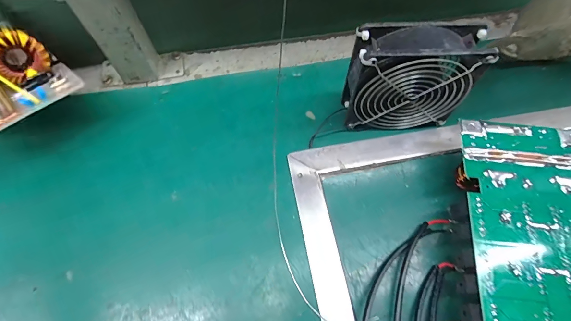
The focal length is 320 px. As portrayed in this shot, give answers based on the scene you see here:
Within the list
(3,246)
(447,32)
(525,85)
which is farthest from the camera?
(525,85)

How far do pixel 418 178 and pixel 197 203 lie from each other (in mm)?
244

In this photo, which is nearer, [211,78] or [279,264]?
[279,264]

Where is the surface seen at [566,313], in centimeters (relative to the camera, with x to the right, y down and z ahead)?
(22.7, 12.3, 24.3)

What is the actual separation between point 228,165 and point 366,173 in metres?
0.155

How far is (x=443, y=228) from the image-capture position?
1.083 ft

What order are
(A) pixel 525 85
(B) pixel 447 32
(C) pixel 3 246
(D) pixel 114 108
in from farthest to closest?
(A) pixel 525 85 → (D) pixel 114 108 → (C) pixel 3 246 → (B) pixel 447 32

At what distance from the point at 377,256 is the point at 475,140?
15.4 cm

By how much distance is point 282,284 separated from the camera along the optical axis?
12.00 inches

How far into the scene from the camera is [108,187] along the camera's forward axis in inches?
14.13

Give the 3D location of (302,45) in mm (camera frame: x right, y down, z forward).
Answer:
(24, -154, 439)

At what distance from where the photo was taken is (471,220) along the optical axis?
0.280 m

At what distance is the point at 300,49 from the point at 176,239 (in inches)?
11.21

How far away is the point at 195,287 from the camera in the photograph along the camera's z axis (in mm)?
307

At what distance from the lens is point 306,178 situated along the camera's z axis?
351 mm

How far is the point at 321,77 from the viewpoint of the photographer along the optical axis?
1.342 feet

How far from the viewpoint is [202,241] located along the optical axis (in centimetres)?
32.7

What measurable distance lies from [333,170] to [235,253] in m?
0.135

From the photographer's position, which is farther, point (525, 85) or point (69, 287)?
point (525, 85)

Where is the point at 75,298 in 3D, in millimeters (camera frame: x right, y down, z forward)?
(-195, 129, 305)

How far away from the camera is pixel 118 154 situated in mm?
376

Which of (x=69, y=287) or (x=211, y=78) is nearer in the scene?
(x=69, y=287)

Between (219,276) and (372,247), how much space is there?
0.156 meters
